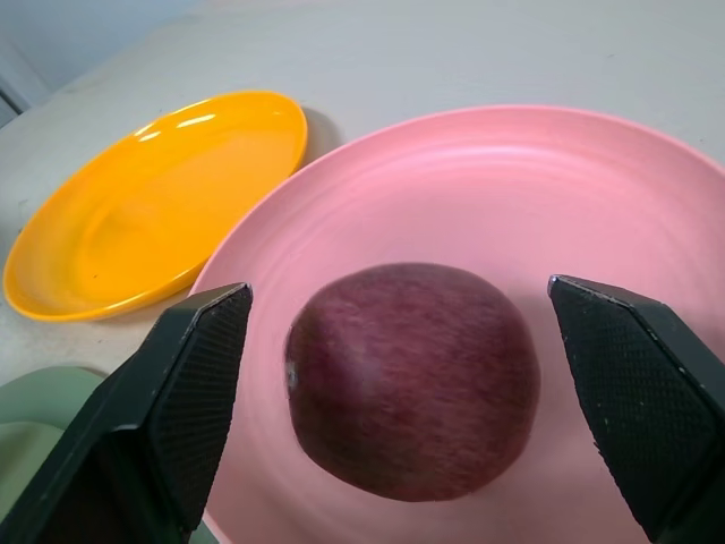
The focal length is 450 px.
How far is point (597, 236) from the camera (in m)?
0.163
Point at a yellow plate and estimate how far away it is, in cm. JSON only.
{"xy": [131, 227], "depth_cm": 29.4}
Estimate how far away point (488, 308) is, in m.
0.103
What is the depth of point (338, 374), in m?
0.104
